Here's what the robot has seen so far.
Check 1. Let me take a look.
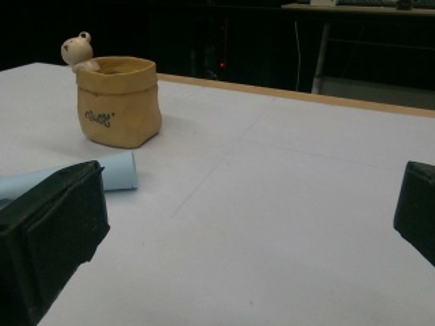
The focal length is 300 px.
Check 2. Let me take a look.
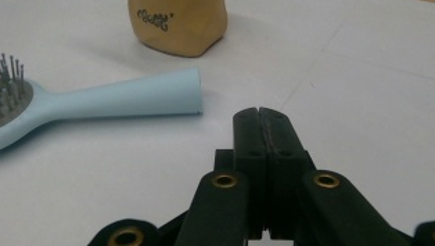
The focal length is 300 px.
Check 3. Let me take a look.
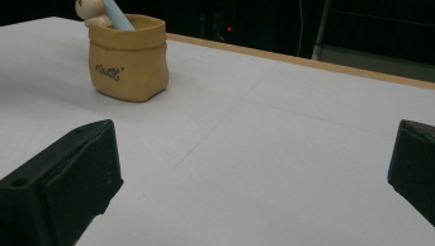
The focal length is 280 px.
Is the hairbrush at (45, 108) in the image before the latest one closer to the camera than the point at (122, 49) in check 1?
yes
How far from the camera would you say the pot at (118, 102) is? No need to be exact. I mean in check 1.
roughly 278 mm
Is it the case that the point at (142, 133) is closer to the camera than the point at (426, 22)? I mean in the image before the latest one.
yes
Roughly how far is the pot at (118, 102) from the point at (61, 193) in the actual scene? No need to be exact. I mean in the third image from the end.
roughly 224 mm
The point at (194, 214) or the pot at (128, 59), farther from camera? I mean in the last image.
the pot at (128, 59)
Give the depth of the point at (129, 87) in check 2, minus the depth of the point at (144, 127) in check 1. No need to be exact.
-106 mm
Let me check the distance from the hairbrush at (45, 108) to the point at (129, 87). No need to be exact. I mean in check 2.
roughly 55 mm
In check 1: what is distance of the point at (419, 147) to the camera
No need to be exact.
roughly 296 mm
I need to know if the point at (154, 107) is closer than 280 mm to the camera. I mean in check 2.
yes
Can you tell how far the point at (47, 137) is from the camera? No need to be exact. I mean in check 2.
roughly 200 mm
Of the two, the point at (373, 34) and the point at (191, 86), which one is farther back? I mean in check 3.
the point at (373, 34)
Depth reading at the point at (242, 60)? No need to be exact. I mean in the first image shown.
roughly 1824 mm
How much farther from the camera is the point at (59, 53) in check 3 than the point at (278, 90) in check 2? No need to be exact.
201 mm
